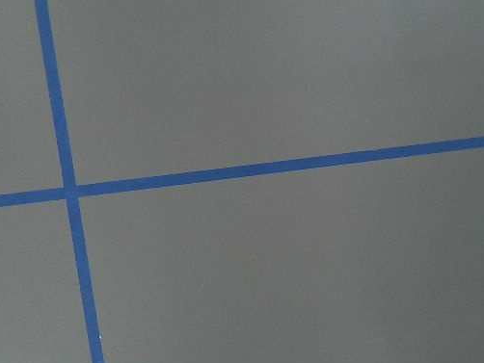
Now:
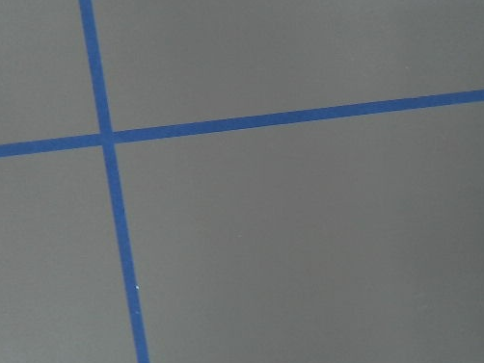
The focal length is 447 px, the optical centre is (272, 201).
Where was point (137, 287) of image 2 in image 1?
[100, 337]
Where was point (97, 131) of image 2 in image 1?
[61, 185]
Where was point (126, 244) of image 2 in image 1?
[90, 294]
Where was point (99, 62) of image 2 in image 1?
[63, 117]
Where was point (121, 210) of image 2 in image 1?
[85, 262]
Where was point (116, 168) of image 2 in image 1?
[79, 221]
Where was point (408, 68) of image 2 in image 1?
[367, 122]
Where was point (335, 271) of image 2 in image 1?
[296, 317]
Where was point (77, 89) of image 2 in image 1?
[40, 144]
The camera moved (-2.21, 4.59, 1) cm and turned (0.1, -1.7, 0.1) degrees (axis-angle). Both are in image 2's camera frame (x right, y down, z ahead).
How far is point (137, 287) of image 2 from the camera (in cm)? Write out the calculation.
In image 1: (100, 337)
Lens distortion: small
Without the rotation = (100, 337) rotated by (-0.1, 1.7, -0.1) degrees = (115, 337)
Parallax in y = 337 - 287 = 50 px
Pixels from centre = 337 - 201 = 136 px
Depth = (focal length * move down - pixels from centre * move ahead) / parallax = (447 * 4.59 - 136 * 1) / 50 = (2051.73 - 136) / 50 = 1915.73 / 50 = 38.3 cm
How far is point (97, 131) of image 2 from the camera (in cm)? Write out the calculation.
In image 1: (61, 185)
Lens distortion: small
Without the rotation = (61, 185) rotated by (-0.1, 1.7, -0.1) degrees = (77, 186)
Parallax in y = 186 - 131 = 55 px
Pixels from centre = 186 - 201 = -15 px
Depth = (focal length * move down - pixels from centre * move ahead) / parallax = (447 * 4.59 - (-15) * 1) / 55 = (2051.73 - (-15)) / 55 = 2066.73 / 55 = 37.6 cm
